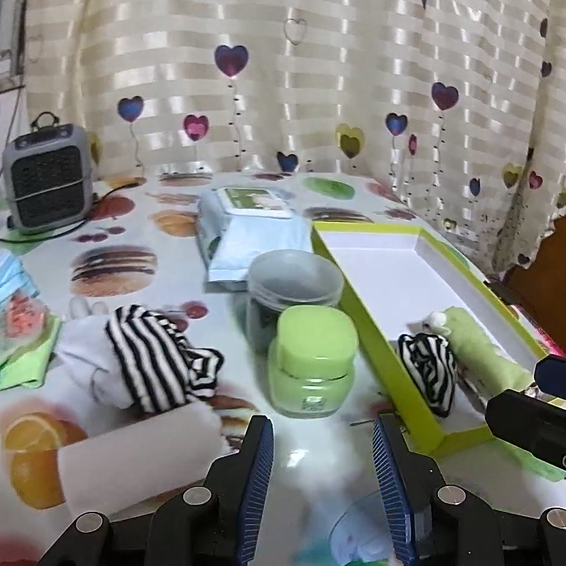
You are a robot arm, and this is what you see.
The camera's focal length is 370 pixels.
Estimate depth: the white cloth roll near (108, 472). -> 0.160 meters
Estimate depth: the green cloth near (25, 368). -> 0.206 meters
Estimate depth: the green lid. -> 0.211 meters
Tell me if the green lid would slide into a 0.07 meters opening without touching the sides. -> yes
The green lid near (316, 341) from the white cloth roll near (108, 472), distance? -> 0.139 meters
